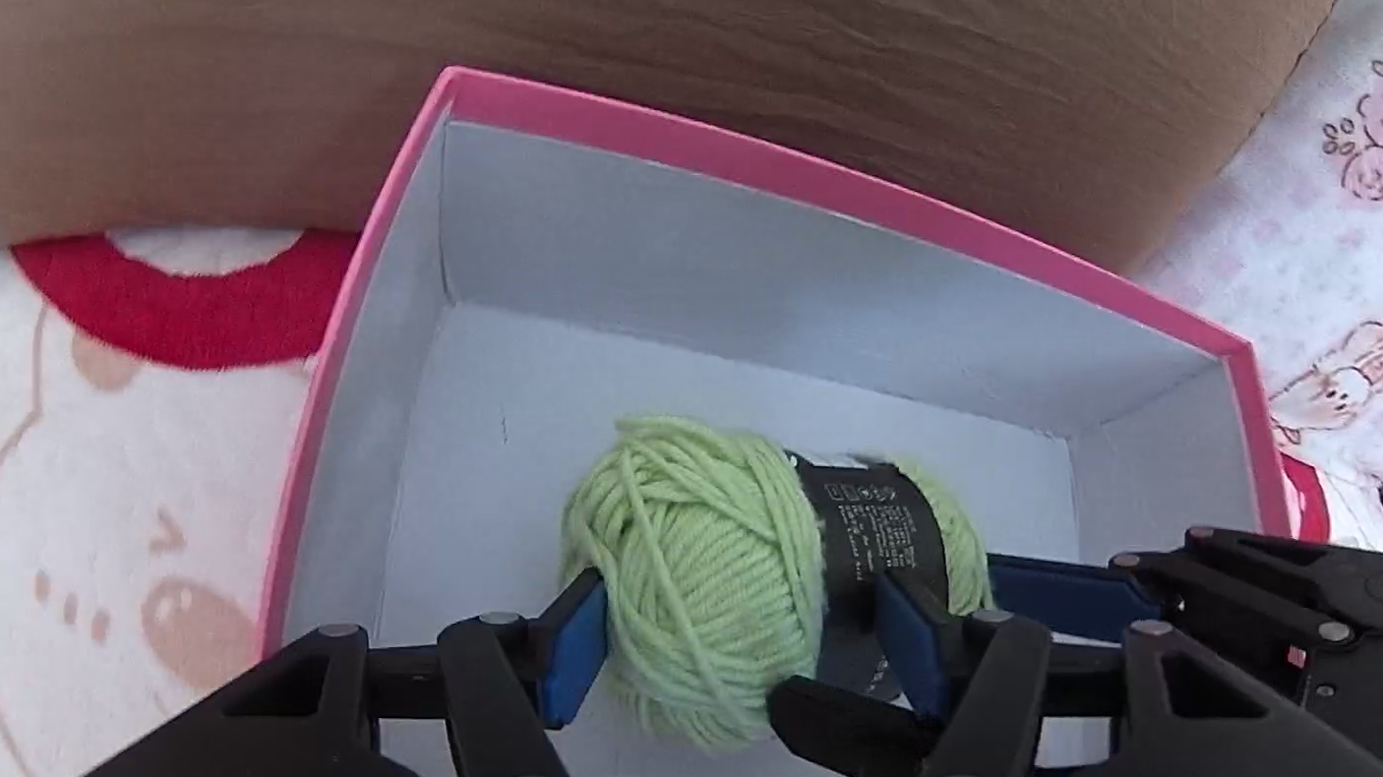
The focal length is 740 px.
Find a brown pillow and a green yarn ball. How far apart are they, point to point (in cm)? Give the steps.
Brown pillow: at (206, 11), depth ≈ 14.0 cm
Green yarn ball: at (697, 526), depth ≈ 13.7 cm
Offset across the image ≈ 19.2 cm
Depth offset = 14.0 - 13.7 = 0.3 cm
Total distance = sqrt(offset across the image^2 + depth offset^2) = sqrt(19.2^2 + 0.3^2) = 19.2 cm
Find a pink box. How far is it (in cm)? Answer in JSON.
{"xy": [567, 265], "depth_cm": 21.6}
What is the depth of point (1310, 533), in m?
0.387
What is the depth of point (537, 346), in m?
0.246
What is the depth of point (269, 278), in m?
0.219
